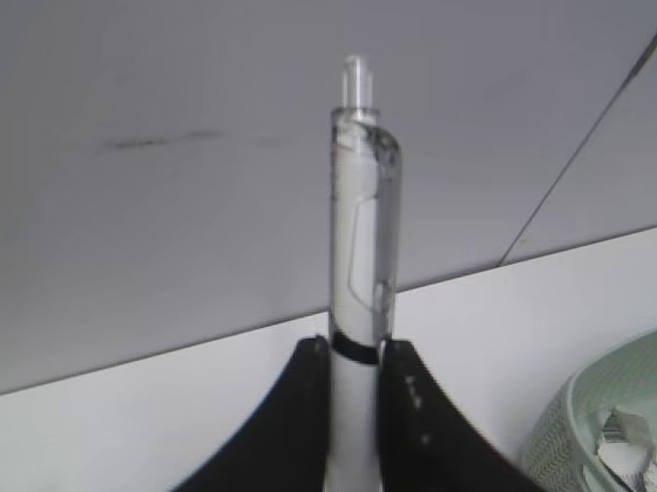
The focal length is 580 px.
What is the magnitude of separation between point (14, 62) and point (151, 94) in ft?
0.141

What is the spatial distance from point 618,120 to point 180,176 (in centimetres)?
26.2

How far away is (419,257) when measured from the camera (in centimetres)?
38.2

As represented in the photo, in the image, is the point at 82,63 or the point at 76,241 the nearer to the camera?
the point at 82,63

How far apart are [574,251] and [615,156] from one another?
0.362ft

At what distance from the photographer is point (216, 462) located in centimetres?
7.7

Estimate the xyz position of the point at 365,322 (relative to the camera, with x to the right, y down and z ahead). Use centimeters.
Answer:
(0.7, 1.4, 10.8)

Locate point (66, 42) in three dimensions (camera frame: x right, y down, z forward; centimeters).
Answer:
(-8.1, -6.3, 18.0)

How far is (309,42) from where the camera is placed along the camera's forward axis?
0.214 m

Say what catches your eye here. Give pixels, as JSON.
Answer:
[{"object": "clear pen", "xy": [364, 226]}]

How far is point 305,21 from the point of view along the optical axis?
0.677 feet

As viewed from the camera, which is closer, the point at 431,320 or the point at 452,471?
the point at 452,471

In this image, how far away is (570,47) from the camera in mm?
274

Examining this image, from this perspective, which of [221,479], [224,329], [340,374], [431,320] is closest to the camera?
[221,479]

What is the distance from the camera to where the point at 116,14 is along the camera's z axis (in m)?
0.179

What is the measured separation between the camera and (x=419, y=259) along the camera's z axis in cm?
38.4

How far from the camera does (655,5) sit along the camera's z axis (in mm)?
274
